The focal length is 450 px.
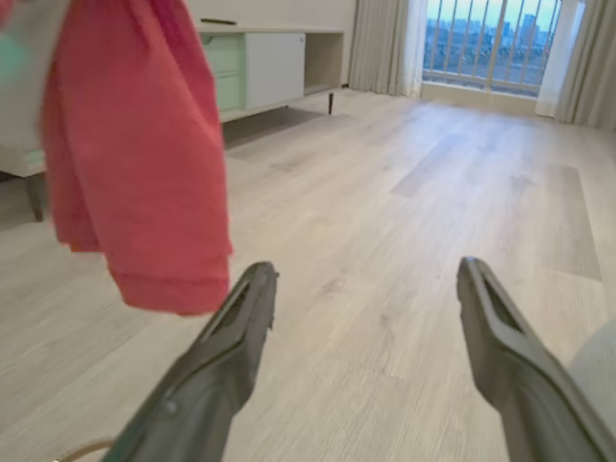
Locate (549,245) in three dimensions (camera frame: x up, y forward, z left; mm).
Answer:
(-47, 1333, -748)

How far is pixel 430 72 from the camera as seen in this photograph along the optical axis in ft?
12.08

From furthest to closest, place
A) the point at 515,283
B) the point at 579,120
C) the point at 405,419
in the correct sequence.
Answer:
the point at 579,120 > the point at 515,283 > the point at 405,419

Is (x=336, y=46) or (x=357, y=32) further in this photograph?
(x=357, y=32)

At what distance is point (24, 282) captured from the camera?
1081mm

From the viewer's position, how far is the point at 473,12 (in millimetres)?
3370

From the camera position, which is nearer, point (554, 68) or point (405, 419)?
point (405, 419)

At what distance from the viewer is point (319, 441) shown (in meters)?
0.72

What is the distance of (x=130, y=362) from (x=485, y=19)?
11.717ft

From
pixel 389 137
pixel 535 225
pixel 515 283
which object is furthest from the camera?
pixel 389 137

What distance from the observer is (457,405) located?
0.78 m

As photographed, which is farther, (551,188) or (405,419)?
(551,188)

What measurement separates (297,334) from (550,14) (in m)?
3.44

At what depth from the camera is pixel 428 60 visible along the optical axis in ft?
11.98

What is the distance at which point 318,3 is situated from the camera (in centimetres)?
297.6

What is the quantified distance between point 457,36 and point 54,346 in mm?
3564

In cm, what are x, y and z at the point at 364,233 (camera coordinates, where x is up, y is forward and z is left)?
(-0.8, 135.7, -17.2)

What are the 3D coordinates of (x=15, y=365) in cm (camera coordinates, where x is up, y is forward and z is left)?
(-23.1, 85.4, 49.9)

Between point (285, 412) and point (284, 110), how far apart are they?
2331mm

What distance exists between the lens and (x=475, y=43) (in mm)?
3453

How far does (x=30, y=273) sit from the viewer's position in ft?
3.66

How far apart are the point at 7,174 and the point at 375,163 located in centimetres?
134.1

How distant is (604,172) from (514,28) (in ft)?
5.93
